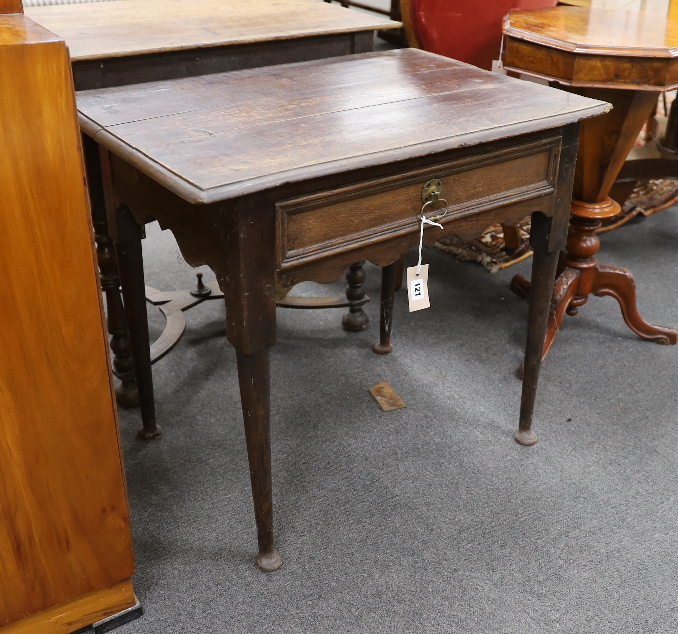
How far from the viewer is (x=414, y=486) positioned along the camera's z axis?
1.54 metres

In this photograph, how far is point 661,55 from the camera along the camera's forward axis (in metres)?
1.54

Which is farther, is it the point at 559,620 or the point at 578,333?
the point at 578,333

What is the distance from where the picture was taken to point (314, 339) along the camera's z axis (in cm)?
206

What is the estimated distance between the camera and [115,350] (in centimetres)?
170

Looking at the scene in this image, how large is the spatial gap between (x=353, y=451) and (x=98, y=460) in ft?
2.17

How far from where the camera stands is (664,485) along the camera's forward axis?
155 centimetres

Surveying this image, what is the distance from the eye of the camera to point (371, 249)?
3.81 feet

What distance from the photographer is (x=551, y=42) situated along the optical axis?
64.2 inches

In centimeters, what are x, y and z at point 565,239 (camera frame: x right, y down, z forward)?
(45, -15, 141)

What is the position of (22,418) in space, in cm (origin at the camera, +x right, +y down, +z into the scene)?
(-45, 15, 102)

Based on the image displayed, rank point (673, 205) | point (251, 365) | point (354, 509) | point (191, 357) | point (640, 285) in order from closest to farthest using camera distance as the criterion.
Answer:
point (251, 365), point (354, 509), point (191, 357), point (640, 285), point (673, 205)

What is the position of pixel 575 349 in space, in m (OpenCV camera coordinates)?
(0.67, 0.09, 2.03)

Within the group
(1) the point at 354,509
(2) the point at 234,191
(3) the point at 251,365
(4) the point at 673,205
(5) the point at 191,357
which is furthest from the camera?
(4) the point at 673,205

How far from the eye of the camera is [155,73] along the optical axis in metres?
1.46

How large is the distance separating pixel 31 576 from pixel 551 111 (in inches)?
45.3

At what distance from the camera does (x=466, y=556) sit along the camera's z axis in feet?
4.49

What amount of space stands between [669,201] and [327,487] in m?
2.20

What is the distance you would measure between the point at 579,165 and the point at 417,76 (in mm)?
569

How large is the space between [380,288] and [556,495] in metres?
1.00

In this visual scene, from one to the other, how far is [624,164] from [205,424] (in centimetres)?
175

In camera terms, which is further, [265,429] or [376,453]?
[376,453]

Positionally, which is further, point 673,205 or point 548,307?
point 673,205
